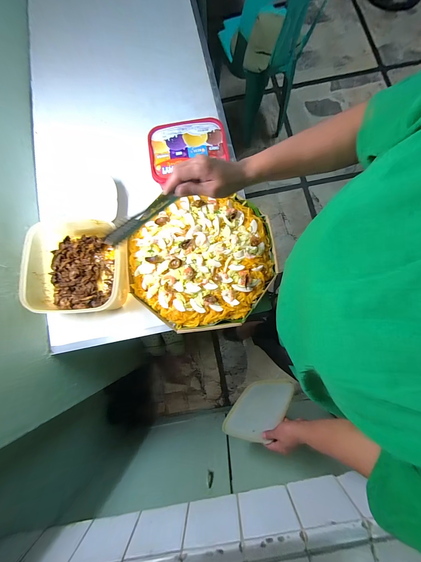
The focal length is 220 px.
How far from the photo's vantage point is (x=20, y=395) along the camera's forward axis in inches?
17.81

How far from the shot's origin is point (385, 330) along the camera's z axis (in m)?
0.164

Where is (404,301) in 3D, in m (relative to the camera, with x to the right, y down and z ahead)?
(0.143, 0.015, 0.163)

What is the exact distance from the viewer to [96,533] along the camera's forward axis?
1.516 feet

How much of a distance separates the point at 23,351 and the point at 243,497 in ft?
1.904

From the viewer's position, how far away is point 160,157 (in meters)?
0.558

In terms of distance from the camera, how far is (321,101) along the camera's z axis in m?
1.430

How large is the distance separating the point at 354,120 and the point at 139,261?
0.473 m

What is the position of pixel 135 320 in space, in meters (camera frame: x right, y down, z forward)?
(-0.188, 0.098, 0.555)

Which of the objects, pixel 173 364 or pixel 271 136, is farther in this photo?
pixel 271 136

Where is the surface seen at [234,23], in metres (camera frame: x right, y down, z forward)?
(0.113, -1.200, 1.030)

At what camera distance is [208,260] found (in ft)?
1.717

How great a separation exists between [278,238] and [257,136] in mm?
703

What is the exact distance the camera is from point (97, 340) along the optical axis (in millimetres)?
552

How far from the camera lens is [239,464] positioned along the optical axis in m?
0.743

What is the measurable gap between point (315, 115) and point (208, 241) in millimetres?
1510

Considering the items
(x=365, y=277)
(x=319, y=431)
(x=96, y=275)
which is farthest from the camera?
(x=96, y=275)

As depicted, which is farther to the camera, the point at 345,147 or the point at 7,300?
the point at 7,300

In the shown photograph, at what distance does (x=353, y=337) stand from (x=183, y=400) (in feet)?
3.933

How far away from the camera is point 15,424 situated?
424 mm

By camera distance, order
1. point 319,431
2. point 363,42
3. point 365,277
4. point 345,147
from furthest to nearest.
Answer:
point 363,42 → point 319,431 → point 345,147 → point 365,277

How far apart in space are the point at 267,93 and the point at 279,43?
0.559 metres

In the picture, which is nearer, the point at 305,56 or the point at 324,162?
the point at 324,162
